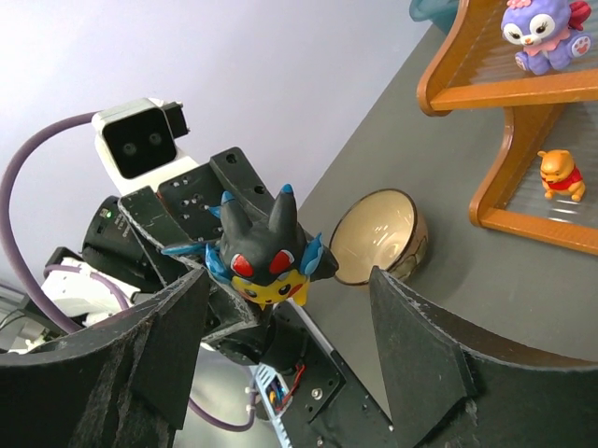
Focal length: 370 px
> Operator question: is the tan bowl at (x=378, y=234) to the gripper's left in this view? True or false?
False
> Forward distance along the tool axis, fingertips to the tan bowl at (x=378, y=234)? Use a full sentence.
In the gripper's forward direction, the gap from the tips to the tan bowl at (x=378, y=234) measures 21.7 cm.
